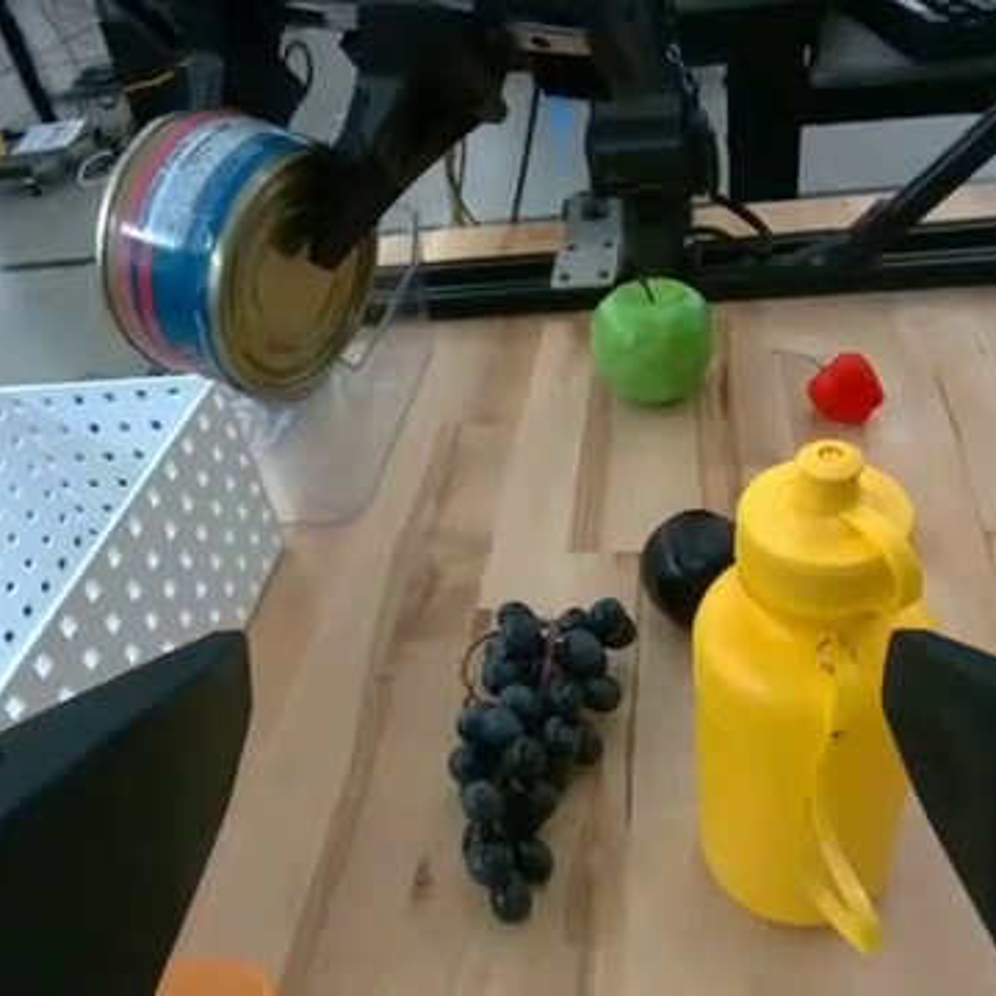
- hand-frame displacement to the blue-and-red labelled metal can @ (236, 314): Left by 8.3 cm; up by 2.0 cm; forward by 16.0 cm
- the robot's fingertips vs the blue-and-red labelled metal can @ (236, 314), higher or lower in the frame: Lower
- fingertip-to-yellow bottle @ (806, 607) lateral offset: Right by 7.4 cm
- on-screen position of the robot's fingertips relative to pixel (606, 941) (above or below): Above
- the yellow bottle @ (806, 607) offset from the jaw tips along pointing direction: 12.1 cm
